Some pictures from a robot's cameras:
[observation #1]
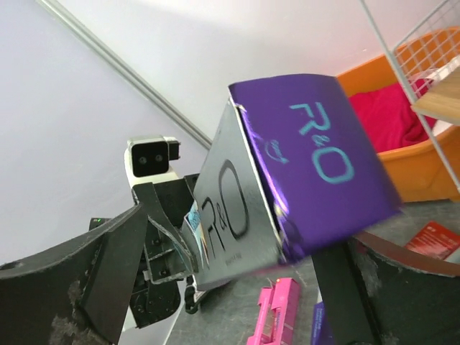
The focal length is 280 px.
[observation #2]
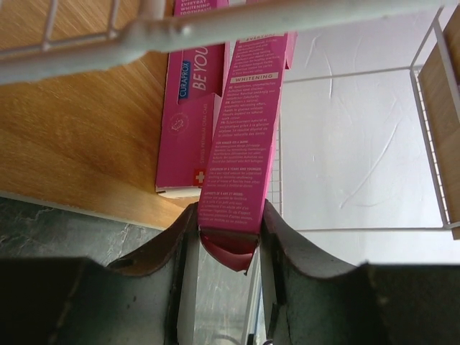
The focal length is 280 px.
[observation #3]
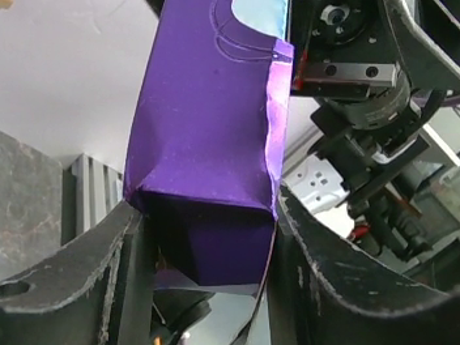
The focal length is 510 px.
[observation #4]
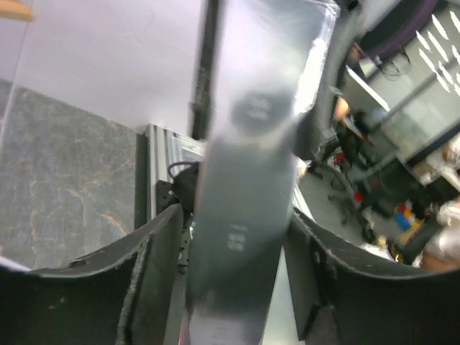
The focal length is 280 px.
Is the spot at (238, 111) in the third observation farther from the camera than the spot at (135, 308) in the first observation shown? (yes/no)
No
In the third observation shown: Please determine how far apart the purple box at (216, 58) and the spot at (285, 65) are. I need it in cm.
1.9 centimeters
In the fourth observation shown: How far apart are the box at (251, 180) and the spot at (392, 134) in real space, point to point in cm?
439.3 centimeters
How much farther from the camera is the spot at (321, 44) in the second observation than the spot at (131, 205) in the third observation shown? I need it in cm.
29.8 centimeters
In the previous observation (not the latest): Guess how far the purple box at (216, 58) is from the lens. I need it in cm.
14.1 centimeters
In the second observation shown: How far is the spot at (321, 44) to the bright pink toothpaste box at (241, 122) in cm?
35.6 centimeters
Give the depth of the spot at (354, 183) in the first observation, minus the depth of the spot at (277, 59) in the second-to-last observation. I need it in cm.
-6.7 centimeters
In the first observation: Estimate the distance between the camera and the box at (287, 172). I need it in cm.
7.3 centimeters
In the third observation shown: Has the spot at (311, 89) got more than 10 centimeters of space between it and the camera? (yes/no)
Yes
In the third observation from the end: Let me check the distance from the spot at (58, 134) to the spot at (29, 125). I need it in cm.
1.1 centimeters
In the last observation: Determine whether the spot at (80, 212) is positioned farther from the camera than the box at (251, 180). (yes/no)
Yes
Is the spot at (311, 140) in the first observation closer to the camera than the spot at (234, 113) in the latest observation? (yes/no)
Yes
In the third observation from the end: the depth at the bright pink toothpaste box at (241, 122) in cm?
14.0 centimeters
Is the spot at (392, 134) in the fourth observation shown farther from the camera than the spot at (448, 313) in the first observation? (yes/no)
Yes
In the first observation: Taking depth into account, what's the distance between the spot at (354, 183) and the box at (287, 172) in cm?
1.8 centimeters
